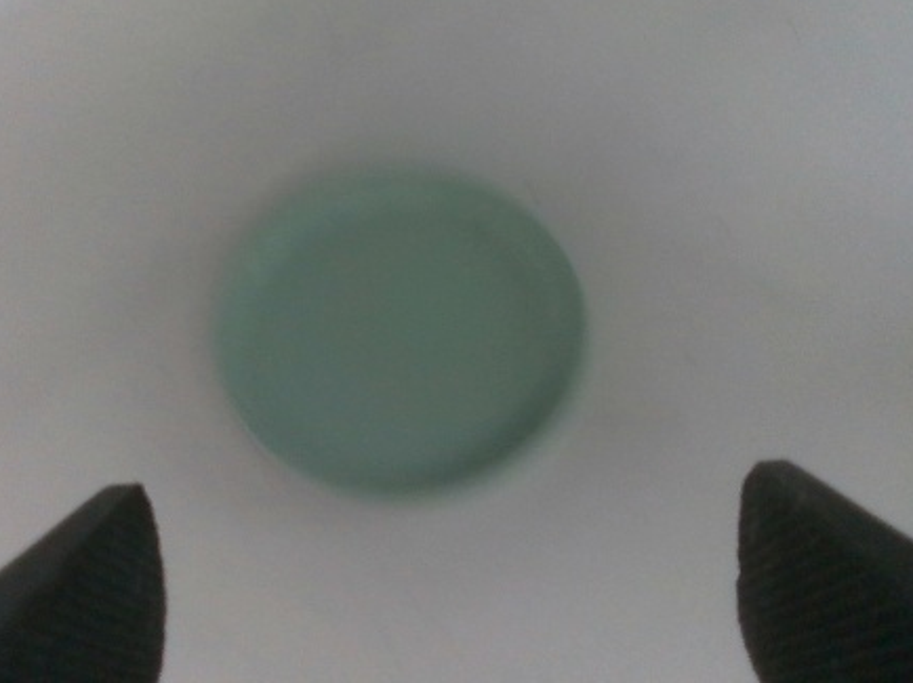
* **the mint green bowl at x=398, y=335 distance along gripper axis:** 35 centimeters
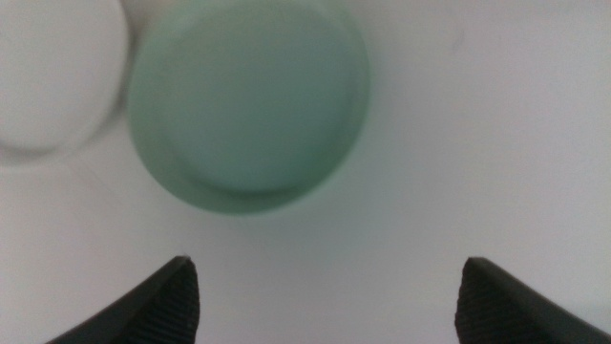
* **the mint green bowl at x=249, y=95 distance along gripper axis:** 23 centimeters
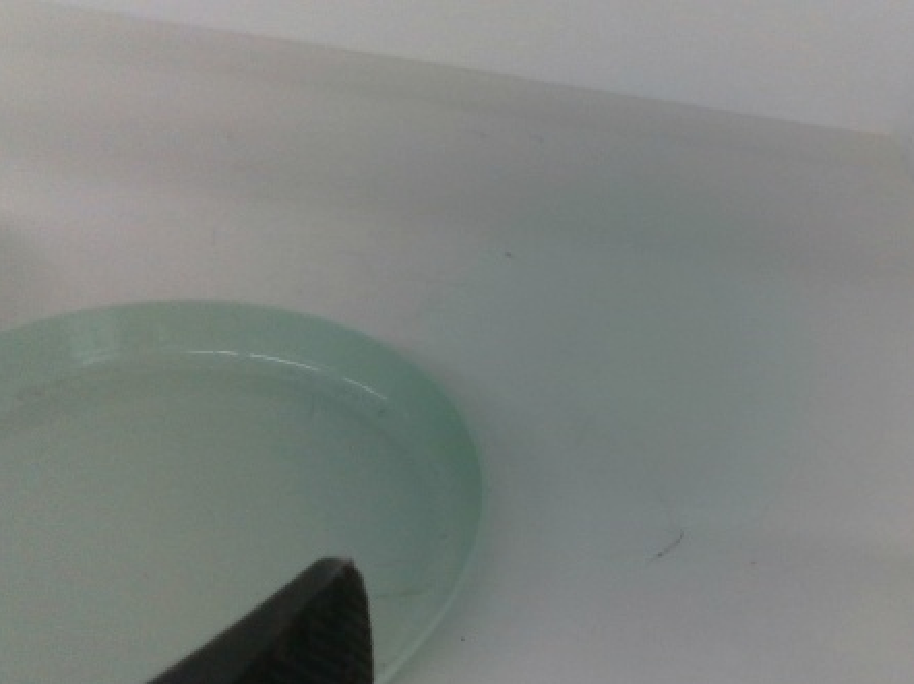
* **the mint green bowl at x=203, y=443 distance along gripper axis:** 18 centimeters
